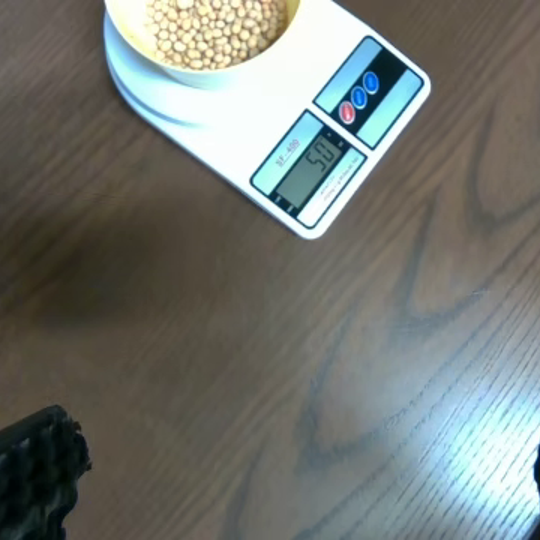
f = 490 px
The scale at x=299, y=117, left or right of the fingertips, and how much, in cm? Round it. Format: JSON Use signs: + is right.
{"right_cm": -1}
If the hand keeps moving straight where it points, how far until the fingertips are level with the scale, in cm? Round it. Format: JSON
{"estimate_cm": 29}
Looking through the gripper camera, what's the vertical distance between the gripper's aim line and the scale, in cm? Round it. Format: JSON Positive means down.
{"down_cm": -2}
